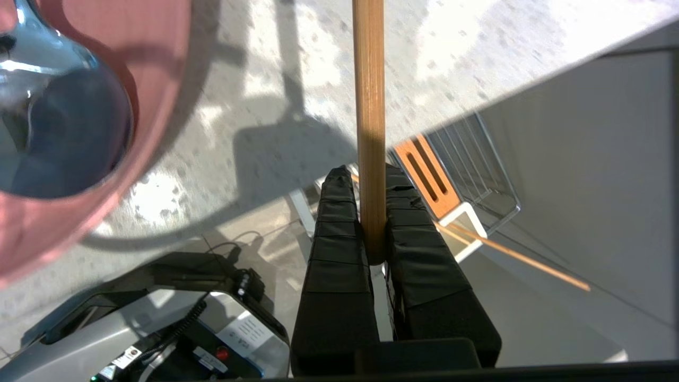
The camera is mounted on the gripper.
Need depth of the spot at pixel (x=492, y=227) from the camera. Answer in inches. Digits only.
24.4
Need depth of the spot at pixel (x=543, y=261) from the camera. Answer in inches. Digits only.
21.6
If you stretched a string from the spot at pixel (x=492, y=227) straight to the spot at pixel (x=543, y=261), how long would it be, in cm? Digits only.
10.0
